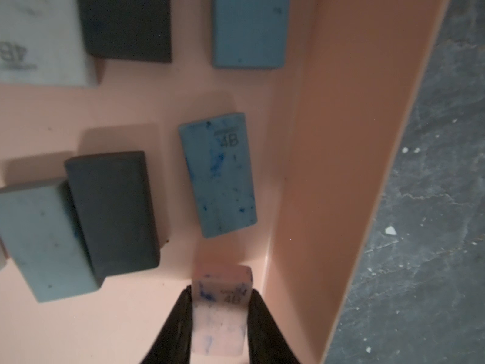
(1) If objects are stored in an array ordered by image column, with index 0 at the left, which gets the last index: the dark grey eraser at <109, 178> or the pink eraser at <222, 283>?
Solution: the pink eraser
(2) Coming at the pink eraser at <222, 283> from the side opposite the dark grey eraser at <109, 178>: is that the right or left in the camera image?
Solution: right
